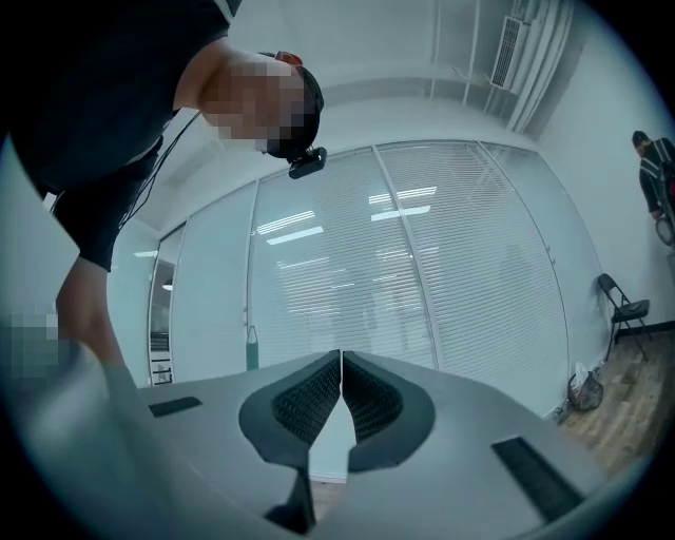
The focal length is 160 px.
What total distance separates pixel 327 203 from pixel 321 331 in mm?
790

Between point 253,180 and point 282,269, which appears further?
point 253,180

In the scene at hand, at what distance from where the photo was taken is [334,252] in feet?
2.909

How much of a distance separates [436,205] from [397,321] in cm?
73.4

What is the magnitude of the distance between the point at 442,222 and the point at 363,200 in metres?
0.497

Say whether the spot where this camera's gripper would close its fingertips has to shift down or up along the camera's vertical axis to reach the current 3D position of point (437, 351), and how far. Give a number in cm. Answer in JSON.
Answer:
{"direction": "down", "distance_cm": 33.1}

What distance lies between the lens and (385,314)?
2.427ft

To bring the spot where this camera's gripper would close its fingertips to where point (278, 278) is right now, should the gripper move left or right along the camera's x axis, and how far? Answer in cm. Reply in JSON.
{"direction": "left", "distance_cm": 34.1}

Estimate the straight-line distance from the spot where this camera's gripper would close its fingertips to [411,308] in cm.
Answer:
72.8

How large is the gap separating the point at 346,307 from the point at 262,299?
502 millimetres

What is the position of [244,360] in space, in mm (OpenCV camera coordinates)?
(-553, 527, 787)

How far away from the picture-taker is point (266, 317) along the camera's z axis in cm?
84.4

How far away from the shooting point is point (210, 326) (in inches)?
35.40

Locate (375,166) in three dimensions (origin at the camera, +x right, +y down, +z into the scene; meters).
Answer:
(0.277, -0.770, 1.037)

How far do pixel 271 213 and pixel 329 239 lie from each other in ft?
1.704

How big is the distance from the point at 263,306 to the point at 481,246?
51.34 inches

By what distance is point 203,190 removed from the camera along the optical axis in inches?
57.71

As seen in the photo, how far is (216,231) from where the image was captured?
1155 millimetres

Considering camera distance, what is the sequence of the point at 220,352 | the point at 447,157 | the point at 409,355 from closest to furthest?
the point at 409,355
the point at 220,352
the point at 447,157

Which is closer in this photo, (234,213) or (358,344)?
(358,344)

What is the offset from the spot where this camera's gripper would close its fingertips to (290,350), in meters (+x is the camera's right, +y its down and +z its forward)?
(-0.243, 0.368, 0.663)

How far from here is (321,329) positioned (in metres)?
0.776

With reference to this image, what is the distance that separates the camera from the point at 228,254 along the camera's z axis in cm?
104.1

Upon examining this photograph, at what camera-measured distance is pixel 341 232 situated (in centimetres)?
91.8

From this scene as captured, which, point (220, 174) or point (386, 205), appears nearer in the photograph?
point (386, 205)

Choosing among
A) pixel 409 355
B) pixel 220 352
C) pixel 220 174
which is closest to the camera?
pixel 409 355

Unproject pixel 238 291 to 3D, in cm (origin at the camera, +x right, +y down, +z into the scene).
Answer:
(-63.9, 13.5, 92.7)
